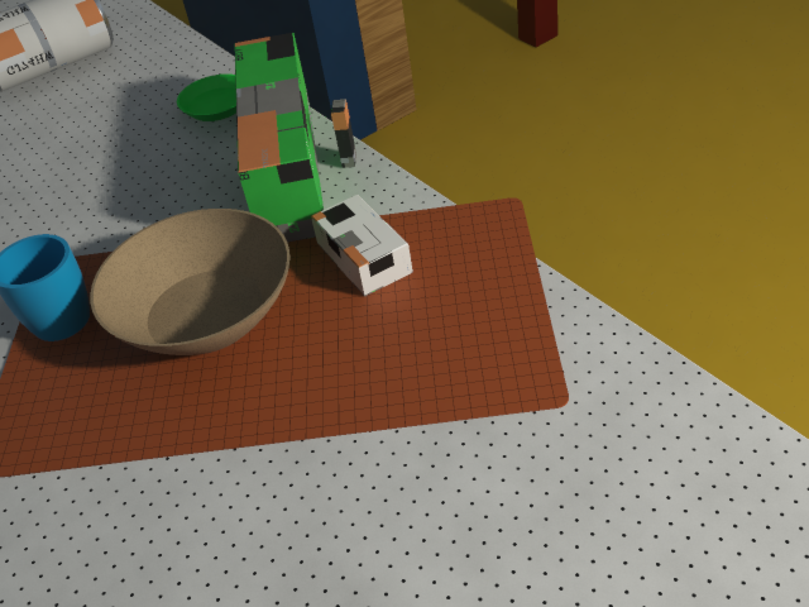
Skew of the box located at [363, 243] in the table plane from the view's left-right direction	59 degrees
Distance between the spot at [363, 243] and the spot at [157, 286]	6 in
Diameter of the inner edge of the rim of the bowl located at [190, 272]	5 in
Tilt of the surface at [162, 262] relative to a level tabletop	51 degrees
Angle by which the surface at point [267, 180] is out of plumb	0 degrees
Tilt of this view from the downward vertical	46 degrees
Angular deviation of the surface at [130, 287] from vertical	38 degrees
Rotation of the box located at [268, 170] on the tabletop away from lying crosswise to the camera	82 degrees
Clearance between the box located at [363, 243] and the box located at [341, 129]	3 in
